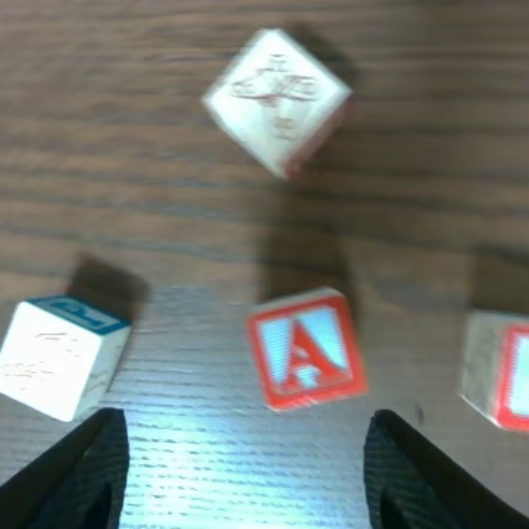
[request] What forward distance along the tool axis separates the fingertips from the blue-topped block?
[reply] I'd say 5.0 centimeters.
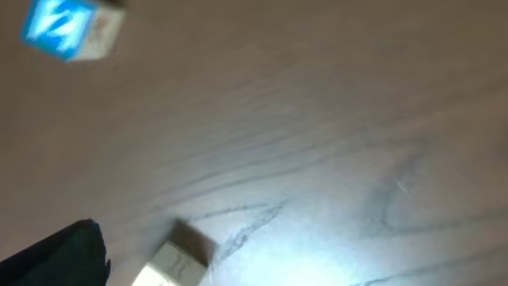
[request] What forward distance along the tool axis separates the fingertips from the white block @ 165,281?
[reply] I'd say 9.6 centimeters.
